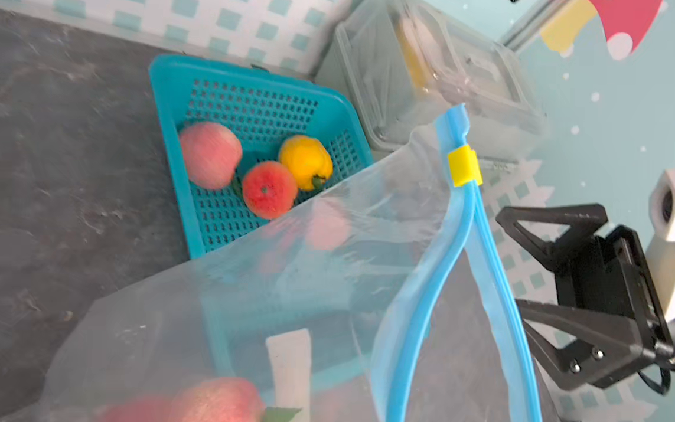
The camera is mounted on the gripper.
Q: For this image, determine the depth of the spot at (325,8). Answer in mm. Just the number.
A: 676
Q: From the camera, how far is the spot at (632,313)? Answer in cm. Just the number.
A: 22.2
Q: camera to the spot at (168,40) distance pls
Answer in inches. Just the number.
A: 25.4
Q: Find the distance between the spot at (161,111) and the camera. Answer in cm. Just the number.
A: 42.6
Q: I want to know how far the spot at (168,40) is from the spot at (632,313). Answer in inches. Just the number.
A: 26.3
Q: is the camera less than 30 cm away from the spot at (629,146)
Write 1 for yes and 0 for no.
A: 0
